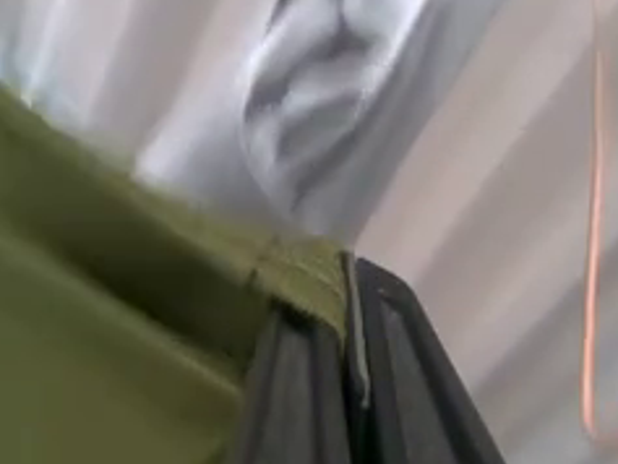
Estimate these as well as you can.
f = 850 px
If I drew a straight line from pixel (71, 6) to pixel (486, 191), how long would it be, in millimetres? 840
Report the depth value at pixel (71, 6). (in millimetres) 1542
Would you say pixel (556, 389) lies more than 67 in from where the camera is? No
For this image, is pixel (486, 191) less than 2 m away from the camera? Yes
